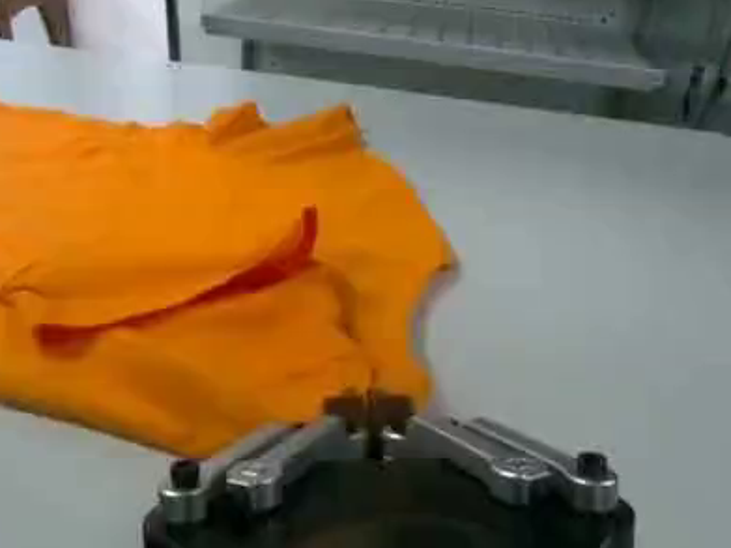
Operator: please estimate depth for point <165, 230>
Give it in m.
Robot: About 0.378 meters.
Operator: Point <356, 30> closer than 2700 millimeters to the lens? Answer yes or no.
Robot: Yes.
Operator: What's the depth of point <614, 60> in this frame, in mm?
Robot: About 1193 millimeters.
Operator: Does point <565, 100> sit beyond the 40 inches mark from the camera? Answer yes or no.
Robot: Yes.
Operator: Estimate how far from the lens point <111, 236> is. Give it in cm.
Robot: About 36.5 centimeters.
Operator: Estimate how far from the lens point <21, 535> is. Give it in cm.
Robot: About 20.8 centimeters.
